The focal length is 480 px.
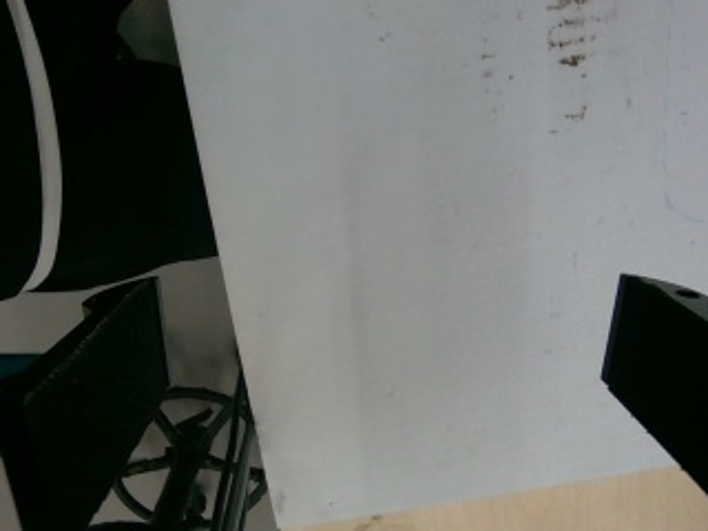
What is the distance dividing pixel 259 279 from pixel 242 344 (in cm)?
4.8

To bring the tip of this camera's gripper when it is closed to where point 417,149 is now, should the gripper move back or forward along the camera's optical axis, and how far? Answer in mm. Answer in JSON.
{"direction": "forward", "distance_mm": 192}

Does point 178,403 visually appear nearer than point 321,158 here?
No

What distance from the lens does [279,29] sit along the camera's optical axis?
0.279 metres

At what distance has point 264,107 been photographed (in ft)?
0.945

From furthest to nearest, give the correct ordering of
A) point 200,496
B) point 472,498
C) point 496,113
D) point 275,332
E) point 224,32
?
point 200,496, point 472,498, point 275,332, point 496,113, point 224,32

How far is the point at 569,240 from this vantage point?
1.085 ft

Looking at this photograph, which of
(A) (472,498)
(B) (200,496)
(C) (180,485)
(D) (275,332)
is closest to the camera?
(D) (275,332)

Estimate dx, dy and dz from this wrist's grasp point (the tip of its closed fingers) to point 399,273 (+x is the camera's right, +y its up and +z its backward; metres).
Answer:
(0.026, 0.001, -0.211)

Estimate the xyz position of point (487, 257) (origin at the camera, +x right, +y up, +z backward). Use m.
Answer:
(0.090, 0.005, -0.327)

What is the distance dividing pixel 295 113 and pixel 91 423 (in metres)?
0.249

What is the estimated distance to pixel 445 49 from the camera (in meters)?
0.292

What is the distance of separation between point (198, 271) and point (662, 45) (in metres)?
0.923

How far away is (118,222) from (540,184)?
33.2 cm

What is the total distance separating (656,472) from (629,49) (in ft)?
1.034

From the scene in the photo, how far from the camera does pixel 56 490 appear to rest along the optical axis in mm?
63

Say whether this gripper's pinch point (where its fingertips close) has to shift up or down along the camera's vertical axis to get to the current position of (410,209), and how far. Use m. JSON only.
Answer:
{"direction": "up", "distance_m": 0.043}

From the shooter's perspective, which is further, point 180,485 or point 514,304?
point 180,485

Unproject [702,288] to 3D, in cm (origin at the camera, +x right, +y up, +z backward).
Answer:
(24.7, -1.6, -35.1)

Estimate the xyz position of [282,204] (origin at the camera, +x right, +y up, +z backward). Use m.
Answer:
(-0.046, 0.039, -0.304)

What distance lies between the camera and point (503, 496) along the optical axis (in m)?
0.380

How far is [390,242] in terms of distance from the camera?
317 millimetres

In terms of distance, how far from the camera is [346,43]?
28.4cm

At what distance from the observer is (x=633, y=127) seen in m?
0.316

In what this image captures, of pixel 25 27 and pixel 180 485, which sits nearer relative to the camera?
pixel 25 27

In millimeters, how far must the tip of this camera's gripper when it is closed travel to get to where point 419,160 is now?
210

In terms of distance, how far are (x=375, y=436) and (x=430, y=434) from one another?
0.041 metres
